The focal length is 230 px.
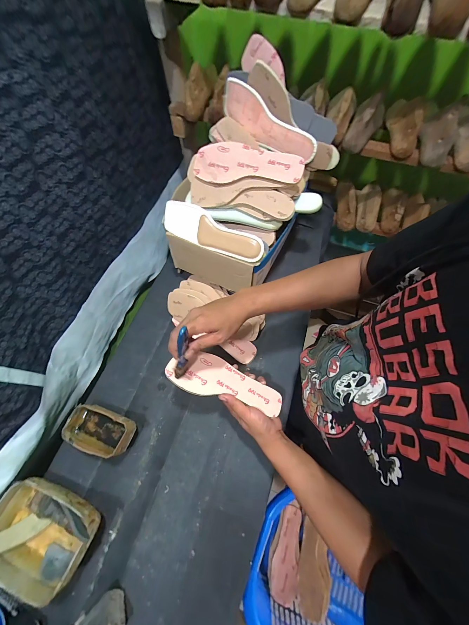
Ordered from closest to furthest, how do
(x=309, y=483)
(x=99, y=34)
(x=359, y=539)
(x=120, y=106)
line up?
1. (x=359, y=539)
2. (x=309, y=483)
3. (x=99, y=34)
4. (x=120, y=106)

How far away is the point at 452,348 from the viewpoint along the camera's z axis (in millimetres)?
191

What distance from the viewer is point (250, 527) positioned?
1.512 ft

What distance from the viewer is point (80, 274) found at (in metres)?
0.653

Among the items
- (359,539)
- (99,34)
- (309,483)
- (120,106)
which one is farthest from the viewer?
(120,106)

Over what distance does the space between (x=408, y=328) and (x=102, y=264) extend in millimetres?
791

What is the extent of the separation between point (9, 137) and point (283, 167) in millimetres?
512

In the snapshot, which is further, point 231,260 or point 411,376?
point 231,260

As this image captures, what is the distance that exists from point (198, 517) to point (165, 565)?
92 millimetres

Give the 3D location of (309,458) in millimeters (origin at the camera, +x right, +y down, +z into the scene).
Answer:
(134, 260, 408)

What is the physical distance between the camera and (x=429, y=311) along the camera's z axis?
217 millimetres

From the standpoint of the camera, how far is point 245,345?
0.600 metres

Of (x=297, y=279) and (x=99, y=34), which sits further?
(x=99, y=34)

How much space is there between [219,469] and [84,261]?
25.55 inches

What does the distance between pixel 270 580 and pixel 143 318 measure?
0.897 m

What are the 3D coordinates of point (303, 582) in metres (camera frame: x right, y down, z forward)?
(0.207, 0.817, 0.691)

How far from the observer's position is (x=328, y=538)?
33.4 centimetres

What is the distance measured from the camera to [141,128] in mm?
702

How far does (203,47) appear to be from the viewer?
0.633 metres

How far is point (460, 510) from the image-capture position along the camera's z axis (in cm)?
15.8

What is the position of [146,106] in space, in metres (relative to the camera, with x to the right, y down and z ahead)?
(-0.266, -0.627, 0.694)

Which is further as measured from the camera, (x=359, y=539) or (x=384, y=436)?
(x=359, y=539)

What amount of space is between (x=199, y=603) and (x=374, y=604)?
0.357m
